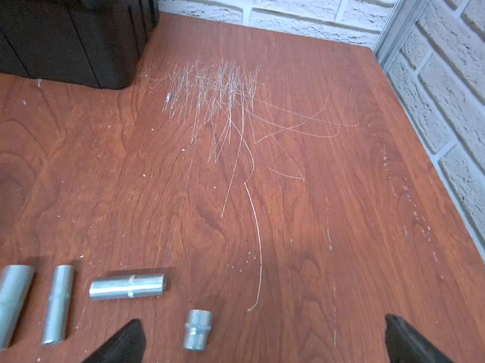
How much lateral travel brings the tool tip in line with the knurled socket at pixel (x=198, y=326), in inches? Format: JSON Use signs: + is left. Answer: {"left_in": 1.9}
What's the along-axis gap between the gripper tips and the knurled socket at pixel (x=198, y=326), in inches? Format: JSON Answer: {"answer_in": 1.8}
